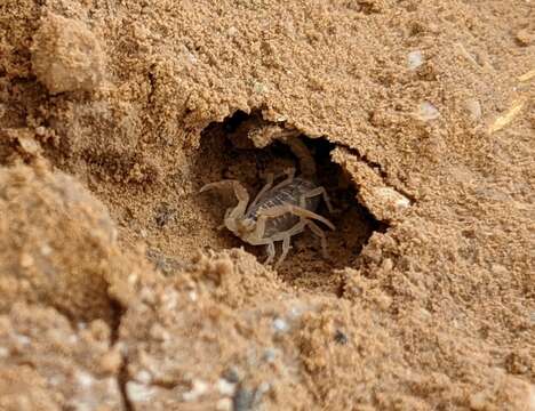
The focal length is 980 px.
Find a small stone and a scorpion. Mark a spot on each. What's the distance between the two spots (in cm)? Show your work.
Small stone: pixel (66, 55), depth ≈ 19.6 cm
Scorpion: pixel (277, 199), depth ≈ 25.2 cm
Offset in the image plane ≈ 5.1 cm
Depth offset = 25.2 - 19.6 = 5.6 cm
Total distance = √(offset in the image plane² + depth offset²) = √(5.1² + 5.6²) = 7.6 cm
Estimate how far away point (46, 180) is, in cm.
17.2
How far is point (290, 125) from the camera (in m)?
0.22
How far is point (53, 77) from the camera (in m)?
0.20
